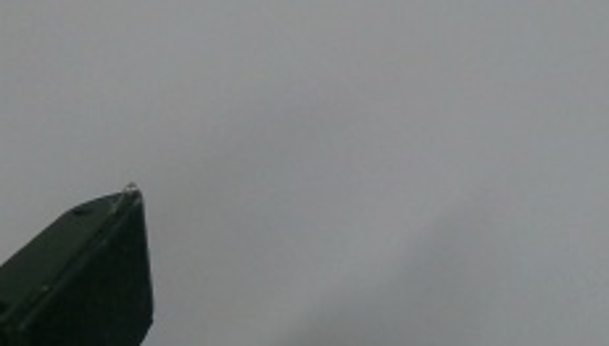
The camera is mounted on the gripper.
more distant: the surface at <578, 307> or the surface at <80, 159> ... the surface at <80, 159>
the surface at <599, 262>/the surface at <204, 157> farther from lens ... the surface at <204, 157>
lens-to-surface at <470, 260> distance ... 15.1 cm
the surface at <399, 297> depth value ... 14.7 cm
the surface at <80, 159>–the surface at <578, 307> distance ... 15.0 cm
